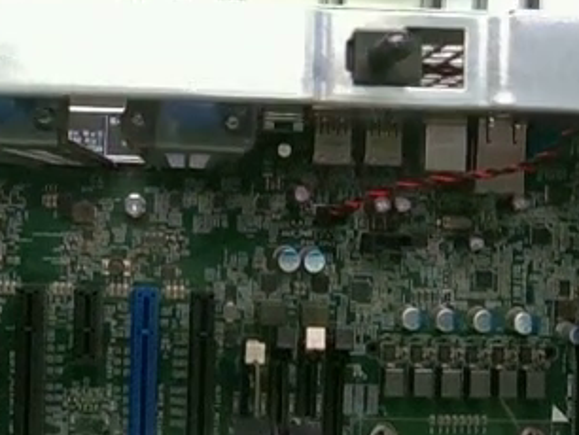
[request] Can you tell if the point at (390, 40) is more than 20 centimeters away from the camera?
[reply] no
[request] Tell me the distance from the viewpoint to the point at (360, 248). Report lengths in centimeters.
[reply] Roughly 27.7 centimeters from the viewpoint.
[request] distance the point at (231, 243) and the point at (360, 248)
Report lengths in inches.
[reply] About 1.9 inches, straight-line.
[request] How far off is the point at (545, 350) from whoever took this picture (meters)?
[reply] Roughly 0.288 meters from the viewpoint.
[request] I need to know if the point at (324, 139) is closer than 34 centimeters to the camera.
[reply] yes
